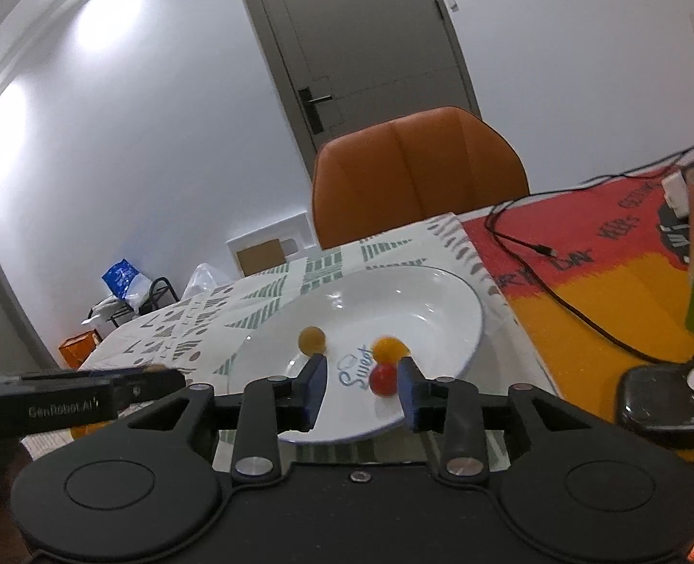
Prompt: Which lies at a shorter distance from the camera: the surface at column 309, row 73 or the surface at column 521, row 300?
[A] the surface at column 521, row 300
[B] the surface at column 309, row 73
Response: [A] the surface at column 521, row 300

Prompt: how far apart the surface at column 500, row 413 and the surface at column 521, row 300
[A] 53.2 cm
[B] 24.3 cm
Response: [B] 24.3 cm

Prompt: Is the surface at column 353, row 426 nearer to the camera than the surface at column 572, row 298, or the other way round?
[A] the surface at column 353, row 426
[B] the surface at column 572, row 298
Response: [A] the surface at column 353, row 426

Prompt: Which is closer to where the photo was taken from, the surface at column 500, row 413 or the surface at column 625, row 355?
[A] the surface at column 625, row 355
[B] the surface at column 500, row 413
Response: [B] the surface at column 500, row 413

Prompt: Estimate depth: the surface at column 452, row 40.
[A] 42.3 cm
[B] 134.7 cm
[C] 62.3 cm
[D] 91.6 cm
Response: [B] 134.7 cm

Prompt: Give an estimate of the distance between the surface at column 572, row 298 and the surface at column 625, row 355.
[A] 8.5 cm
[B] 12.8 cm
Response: [A] 8.5 cm

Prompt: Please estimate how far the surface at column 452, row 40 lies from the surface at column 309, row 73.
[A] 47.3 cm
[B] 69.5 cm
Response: [B] 69.5 cm

